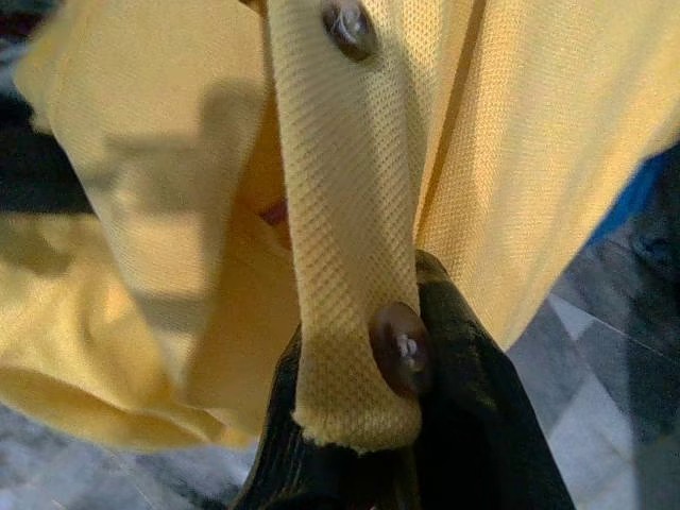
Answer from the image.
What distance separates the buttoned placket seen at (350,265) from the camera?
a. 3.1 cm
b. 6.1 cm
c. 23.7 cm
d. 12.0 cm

b.

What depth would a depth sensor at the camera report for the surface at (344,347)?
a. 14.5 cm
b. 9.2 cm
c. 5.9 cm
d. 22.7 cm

c.

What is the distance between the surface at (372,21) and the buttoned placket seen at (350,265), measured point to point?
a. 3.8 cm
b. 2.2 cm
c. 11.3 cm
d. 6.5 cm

a.

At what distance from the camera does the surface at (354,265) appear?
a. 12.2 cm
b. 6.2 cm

b.

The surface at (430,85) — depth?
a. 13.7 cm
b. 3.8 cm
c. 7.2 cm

c.

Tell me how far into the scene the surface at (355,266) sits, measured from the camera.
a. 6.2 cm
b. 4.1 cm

a.

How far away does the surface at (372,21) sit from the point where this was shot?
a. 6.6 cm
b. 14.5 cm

a.

